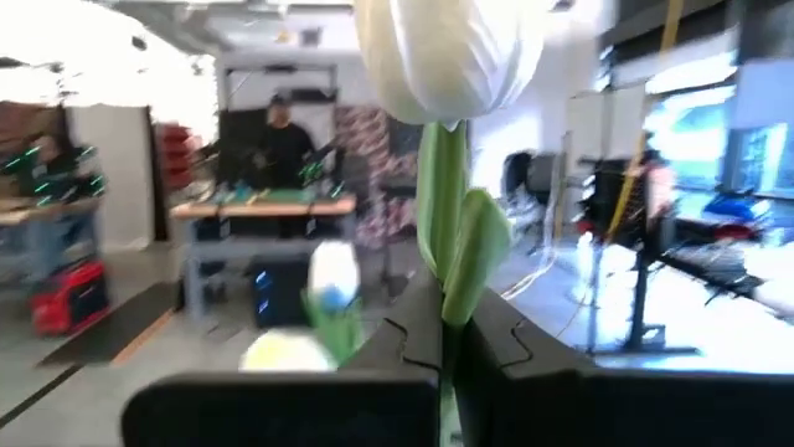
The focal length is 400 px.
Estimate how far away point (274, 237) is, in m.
2.99
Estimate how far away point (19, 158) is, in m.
3.05
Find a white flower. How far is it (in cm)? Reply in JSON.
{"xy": [450, 50], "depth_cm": 7.9}
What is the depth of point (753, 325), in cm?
251.7
